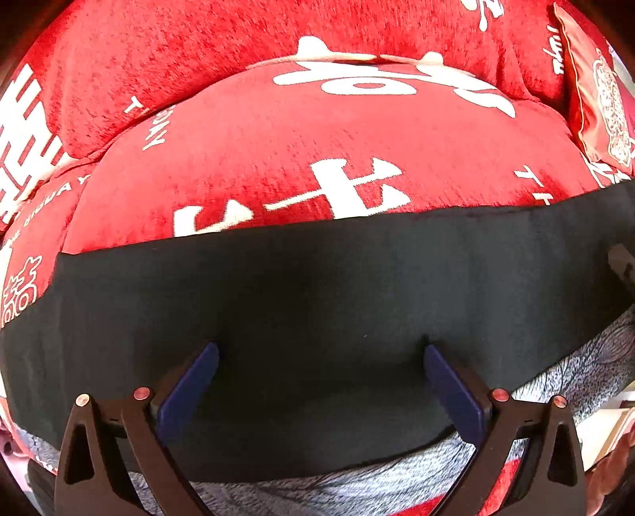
estimated depth of the pants at pixel (x=318, y=294) (millimetres): 109
estimated depth of the point at (x=114, y=293) (millimetres): 110
estimated depth of the point at (x=388, y=219) (millimetres): 121
estimated depth of the point at (x=185, y=152) (millimetres): 186
estimated depth of the point at (x=410, y=324) (millimetres): 105
estimated depth of the point at (x=383, y=431) (millimetres): 93
depth to the point at (x=321, y=346) (millimetres): 103
